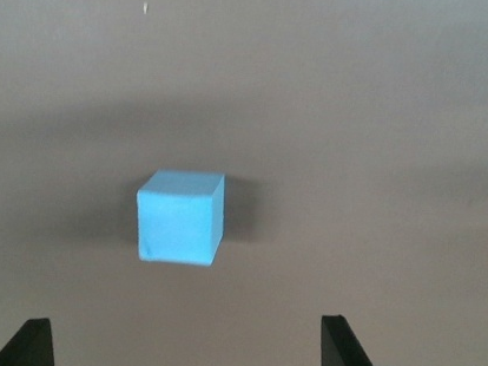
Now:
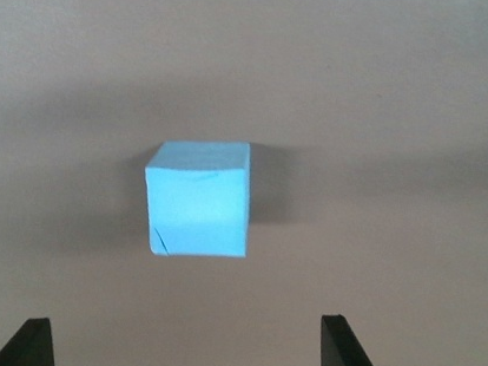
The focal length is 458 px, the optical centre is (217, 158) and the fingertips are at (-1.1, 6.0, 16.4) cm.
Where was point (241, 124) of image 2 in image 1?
[219, 159]
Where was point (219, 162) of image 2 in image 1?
[196, 189]
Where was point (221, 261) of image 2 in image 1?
[200, 270]
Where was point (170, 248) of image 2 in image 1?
[154, 256]
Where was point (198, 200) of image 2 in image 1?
[176, 219]
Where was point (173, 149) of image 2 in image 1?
[163, 177]
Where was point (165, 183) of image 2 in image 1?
[152, 205]
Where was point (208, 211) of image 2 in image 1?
[184, 229]
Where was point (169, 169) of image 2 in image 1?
[155, 194]
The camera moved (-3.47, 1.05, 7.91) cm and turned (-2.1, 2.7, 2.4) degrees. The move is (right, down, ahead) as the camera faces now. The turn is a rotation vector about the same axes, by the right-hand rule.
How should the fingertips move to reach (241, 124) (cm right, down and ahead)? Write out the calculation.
In image 1: (219, 159)
Lens distortion: small
Corrected for the turn = (219, 159) rotated by (2.1, -2.7, -2.4) degrees = (197, 143)
Shift in x = 197 − 241 = -44 px
Pixels from centre = 197 − 217 = -20 px
Depth = (focal length × move right − pixels from centre × move ahead) / shift = (458 × (-3.47) − (-20) × 7.91) / (-44) = (-1589.26 − (-158.2)) / (-44) = -1431.06 / (-44) = 32.5 cm
Right of the camera = (x − centre x) × depth / focal length = (241 − 217) × 32.5 / 458 = 1.7 cm
Down from the camera = (y − centre y) × depth / focal length = (124 − 158) × 32.5 / 458 = -2.4 cm
Offset = (right, down, depth) − fingertips = (1.7, -2.4, 32.5) − (-1.1, 6.0, 16.4) = (2.8, -8.4, 16.1) cm
Is that point where the fingertips would close? no
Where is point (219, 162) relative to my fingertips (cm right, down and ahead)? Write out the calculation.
In image 1: (196, 189)
Lens distortion: small
Corrected for the turn = (196, 189) rotated by (2.1, -2.7, -2.4) degrees = (175, 174)
Shift in x = 175 − 219 = -44 px
Pixels from centre = 175 − 217 = -42 px
Depth = (focal length × move right − pixels from centre × move ahead) / shift = (458 × (-3.47) − (-42) × 7.91) / (-44) = (-1589.26 − (-332.22)) / (-44) = -1257.04 / (-44) = 28.6 cm
Right of the camera = (x − centre x) × depth / focal length = (219 − 217) × 28.6 / 458 = 0.1 cm
Down from the camera = (y − centre y) × depth / focal length = (162 − 158) × 28.6 / 458 = 0.2 cm
Offset = (right, down, depth) − fingertips = (0.1, 0.2, 28.6) − (-1.1, 6.0, 16.4) = (1.2, -5.8, 12.2) cm
Is that point where the fingertips would close? no
